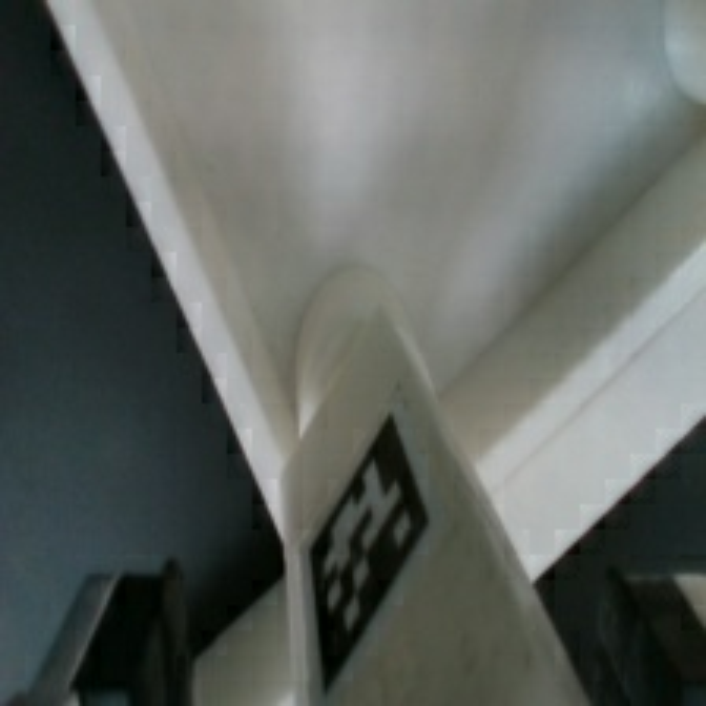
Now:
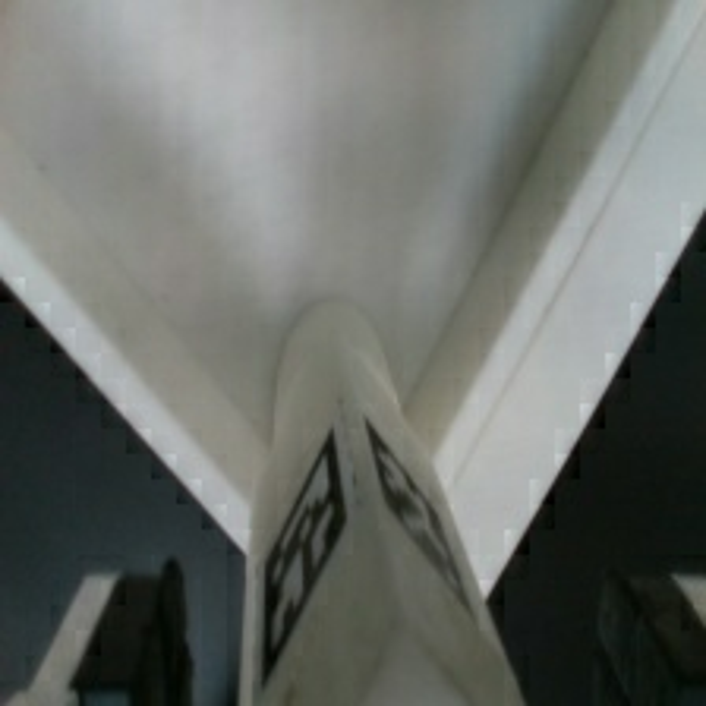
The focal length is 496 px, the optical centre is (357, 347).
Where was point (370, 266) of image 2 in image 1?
[413, 263]
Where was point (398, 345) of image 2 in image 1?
[421, 356]
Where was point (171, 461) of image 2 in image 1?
[202, 338]
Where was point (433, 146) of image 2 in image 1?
[495, 188]
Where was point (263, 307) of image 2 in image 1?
[302, 237]
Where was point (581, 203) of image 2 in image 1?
[627, 327]
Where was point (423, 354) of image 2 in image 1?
[441, 379]
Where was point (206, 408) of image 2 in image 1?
[232, 304]
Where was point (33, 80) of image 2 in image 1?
out of view
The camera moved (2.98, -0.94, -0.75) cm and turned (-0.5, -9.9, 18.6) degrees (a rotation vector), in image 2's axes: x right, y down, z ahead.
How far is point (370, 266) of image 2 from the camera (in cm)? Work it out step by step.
In image 1: (413, 263)
Lens distortion: small, but non-square pixels can throw off triangulation
Estimated depth ≈ 14.1 cm
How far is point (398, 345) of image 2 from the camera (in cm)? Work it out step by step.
In image 1: (421, 356)
Lens distortion: small
Without the rotation = (421, 356) rotated by (0.5, 9.9, -18.6) degrees = (508, 316)
Shift in x = 508 - 398 = 110 px
Pixels from centre = 508 - 357 = 151 px
Depth = (focal length * move right - pixels from centre * move ahead) / shift = (496 * 2.98 - 151 * (-0.75)) / 110 = (1478.08 - (-113.25)) / 110 = 1591.33 / 110 = 14.5 cm
